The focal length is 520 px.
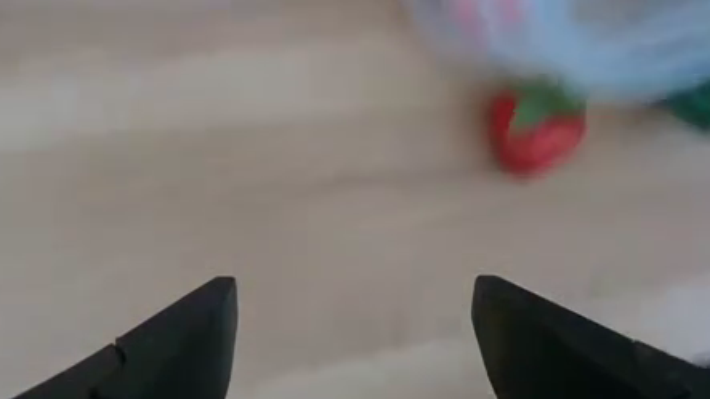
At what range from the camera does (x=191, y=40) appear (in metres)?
0.158

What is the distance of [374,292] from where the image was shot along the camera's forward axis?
0.196m

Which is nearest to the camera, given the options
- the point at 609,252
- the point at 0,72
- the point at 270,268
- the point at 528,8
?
the point at 528,8

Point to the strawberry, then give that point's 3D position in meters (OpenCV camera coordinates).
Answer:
(536,128), at (0.060, -0.023, 0.179)

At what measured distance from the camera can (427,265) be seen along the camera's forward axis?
202mm

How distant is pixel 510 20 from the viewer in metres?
0.106

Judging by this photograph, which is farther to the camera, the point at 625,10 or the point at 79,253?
the point at 625,10

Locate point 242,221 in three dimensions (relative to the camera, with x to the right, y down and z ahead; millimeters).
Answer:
(-38, 8, 174)

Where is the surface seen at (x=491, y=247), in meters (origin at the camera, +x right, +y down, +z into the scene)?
(0.054, 0.019, 0.211)

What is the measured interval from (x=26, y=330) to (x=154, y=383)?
12.3cm

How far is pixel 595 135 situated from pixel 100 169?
7.41 inches

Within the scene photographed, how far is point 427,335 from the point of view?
0.683ft

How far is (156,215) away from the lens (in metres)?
0.163

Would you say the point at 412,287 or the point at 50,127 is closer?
the point at 50,127

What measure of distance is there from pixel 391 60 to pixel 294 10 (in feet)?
0.124

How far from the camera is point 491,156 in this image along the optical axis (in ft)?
0.668

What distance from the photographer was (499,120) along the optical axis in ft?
0.613

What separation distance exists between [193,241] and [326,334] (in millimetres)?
61
